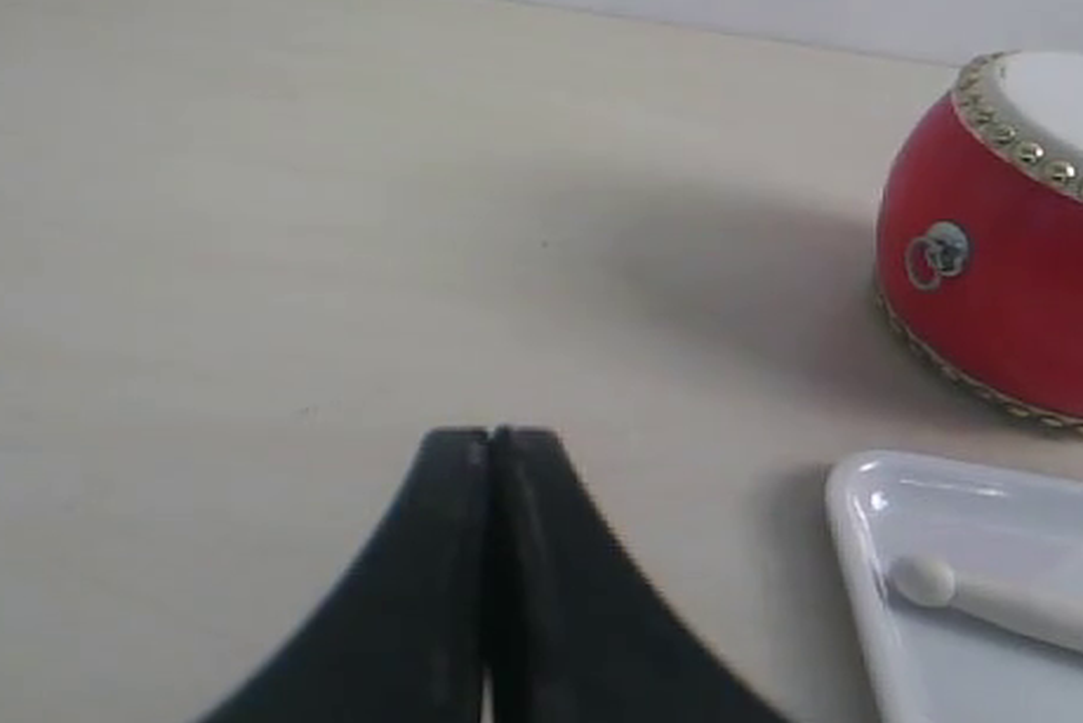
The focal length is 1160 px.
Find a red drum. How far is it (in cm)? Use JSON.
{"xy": [1062, 227], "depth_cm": 40.3}
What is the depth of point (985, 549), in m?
0.382
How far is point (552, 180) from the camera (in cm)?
53.7
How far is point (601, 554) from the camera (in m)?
0.090
